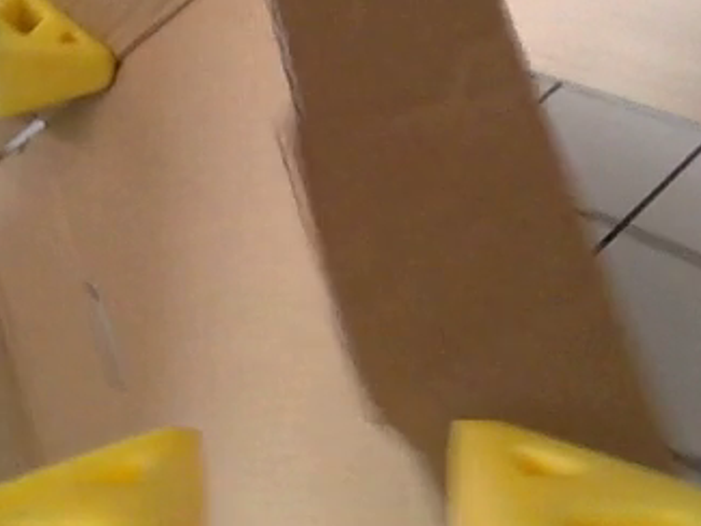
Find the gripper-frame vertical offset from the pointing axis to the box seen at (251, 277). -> down 0.050 m
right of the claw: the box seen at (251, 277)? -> no
